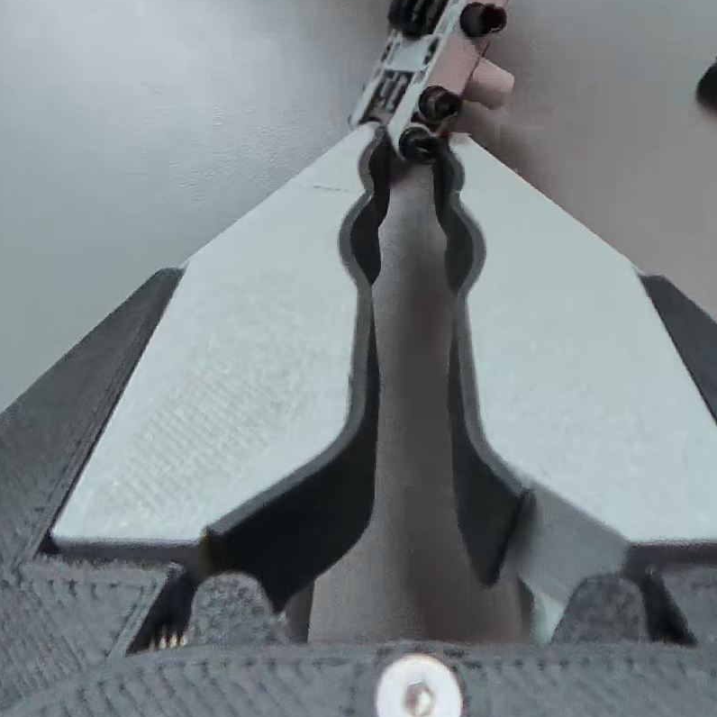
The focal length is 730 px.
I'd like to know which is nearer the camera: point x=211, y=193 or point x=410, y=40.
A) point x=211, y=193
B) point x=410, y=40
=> B)
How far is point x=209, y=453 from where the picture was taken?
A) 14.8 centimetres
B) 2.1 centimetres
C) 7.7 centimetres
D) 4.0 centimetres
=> C)
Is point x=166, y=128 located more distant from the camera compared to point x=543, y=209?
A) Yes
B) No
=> A)
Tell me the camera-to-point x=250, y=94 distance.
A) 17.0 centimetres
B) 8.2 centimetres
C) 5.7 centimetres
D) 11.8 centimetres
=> A)
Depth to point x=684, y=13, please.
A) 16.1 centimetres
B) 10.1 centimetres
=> A)
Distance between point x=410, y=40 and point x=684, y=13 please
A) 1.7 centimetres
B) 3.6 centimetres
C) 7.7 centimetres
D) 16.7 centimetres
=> C)
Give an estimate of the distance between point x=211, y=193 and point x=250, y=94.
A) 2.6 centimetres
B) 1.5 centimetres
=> A)
